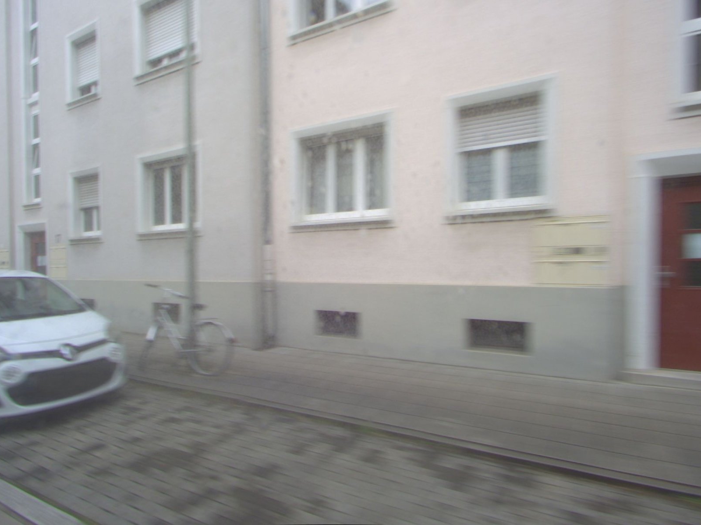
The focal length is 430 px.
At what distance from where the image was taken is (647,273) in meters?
5.06

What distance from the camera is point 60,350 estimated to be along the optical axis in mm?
4099

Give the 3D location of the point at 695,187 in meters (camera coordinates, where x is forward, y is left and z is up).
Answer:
(5.01, -3.83, 0.80)

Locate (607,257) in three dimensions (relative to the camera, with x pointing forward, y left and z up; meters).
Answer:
(5.13, -2.96, 0.05)

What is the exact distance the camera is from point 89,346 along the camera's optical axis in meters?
4.39

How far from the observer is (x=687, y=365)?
5.02 m

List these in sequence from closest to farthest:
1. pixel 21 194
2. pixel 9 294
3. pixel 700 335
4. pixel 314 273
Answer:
1. pixel 700 335
2. pixel 9 294
3. pixel 314 273
4. pixel 21 194

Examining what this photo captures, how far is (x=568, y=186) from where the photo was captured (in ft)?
17.5

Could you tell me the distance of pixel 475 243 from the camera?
5.87 m

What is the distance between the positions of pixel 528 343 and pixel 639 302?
1.29 meters

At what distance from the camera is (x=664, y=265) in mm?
5152

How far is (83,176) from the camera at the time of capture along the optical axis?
995cm

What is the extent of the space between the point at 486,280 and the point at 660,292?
6.20ft

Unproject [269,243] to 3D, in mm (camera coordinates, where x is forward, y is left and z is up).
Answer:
(7363, 1402, 314)

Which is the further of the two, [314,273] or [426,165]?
[314,273]

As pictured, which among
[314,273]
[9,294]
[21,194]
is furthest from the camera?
[21,194]

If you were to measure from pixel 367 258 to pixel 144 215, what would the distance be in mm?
5074

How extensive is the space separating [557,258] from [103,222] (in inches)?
351

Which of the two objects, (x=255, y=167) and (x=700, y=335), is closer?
(x=700, y=335)

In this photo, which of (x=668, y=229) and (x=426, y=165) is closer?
(x=668, y=229)

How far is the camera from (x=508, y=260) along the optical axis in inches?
223

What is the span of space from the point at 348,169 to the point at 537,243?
326 cm

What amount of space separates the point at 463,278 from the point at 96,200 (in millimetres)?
8541
